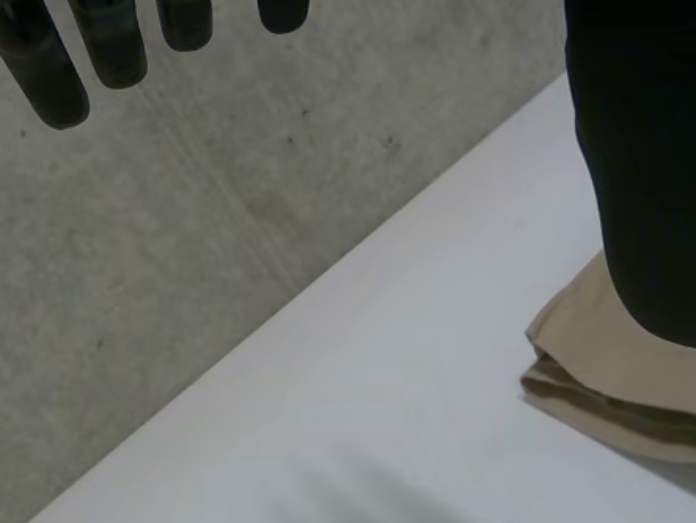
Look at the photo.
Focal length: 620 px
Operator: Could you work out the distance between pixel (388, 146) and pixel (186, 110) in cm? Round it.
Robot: 26 centimetres.
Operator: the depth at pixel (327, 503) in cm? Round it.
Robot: 46 centimetres.
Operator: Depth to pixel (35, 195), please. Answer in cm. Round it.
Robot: 60 centimetres.
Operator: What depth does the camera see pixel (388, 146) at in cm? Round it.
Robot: 79 centimetres.
